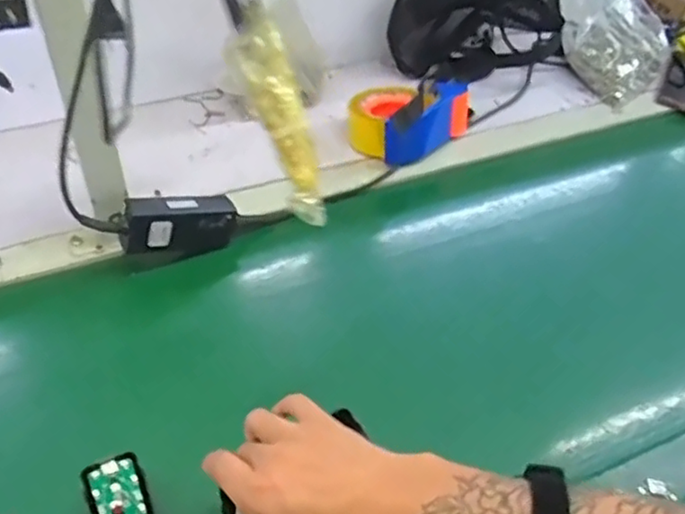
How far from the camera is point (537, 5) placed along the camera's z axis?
0.966 meters

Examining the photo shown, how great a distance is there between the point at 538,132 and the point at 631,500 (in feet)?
2.436

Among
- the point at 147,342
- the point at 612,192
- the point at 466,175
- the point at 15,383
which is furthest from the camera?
the point at 612,192

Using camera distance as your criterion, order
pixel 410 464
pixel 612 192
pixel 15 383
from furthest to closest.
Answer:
1. pixel 612 192
2. pixel 15 383
3. pixel 410 464

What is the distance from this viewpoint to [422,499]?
361mm

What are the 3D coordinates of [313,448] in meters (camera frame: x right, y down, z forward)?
(-0.019, 0.120, 0.394)

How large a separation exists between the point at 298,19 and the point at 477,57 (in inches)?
11.46

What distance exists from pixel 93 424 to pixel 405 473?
16.37 inches

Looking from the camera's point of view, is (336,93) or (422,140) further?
(336,93)

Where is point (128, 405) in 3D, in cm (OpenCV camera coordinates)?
(-23.2, 16.1, 67.3)

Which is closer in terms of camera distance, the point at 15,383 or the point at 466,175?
the point at 15,383

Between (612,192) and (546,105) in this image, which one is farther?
(612,192)

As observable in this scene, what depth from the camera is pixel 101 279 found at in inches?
26.08

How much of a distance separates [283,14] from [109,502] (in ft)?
2.088

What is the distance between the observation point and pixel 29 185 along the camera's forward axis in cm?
73.6

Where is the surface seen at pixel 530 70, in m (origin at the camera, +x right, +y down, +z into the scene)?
(0.285, -0.283, 0.990)

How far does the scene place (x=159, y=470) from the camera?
0.671 meters

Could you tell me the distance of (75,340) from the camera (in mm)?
653

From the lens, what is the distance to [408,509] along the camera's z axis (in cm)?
35.8

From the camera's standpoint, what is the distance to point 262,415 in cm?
44.0

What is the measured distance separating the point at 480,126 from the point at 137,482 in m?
0.790

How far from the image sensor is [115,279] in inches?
26.33

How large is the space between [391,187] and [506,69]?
30.6 centimetres
